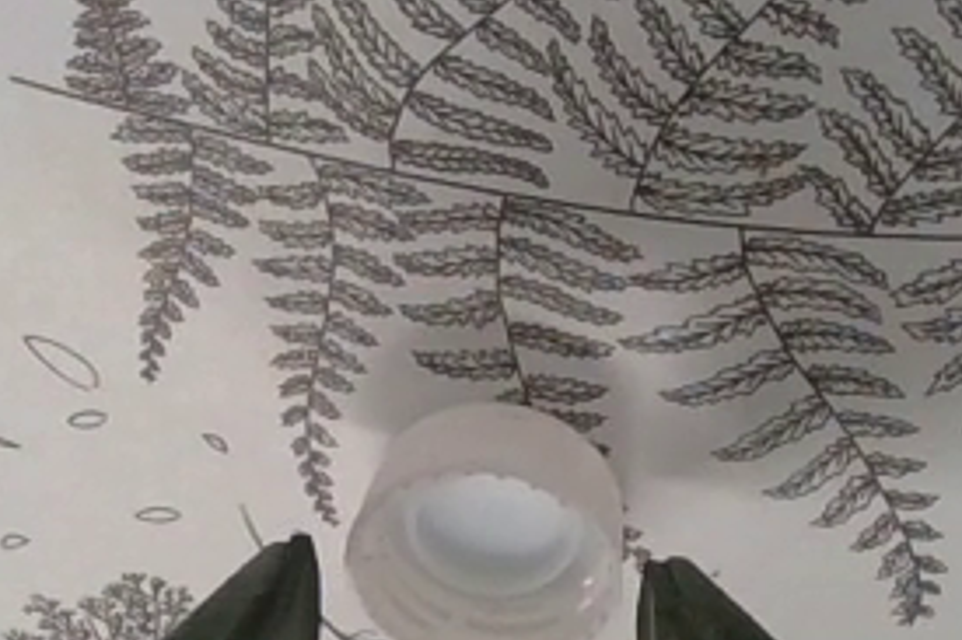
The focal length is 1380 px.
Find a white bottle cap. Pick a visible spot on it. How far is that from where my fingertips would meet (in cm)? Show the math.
Where the fingertips would meet: pixel (477, 577), depth ~ 14.9 cm
White bottle cap: pixel (491, 529), depth ~ 15.5 cm
Forward = object depth - fingertip depth = 15.5 - 14.9 = 0.6 cm
Right of the fingertips ~ 0.2 cm
Down from the fingertips ~ -0.5 cm
Straight-line distance = sqrt(forward**2 + right**2 + down**2) = sqrt(0.6**2 + 0.2**2 + (-0.5)**2) = 0.8 cm
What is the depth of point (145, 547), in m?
0.177
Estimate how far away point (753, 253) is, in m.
0.143
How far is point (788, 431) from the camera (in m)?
0.155
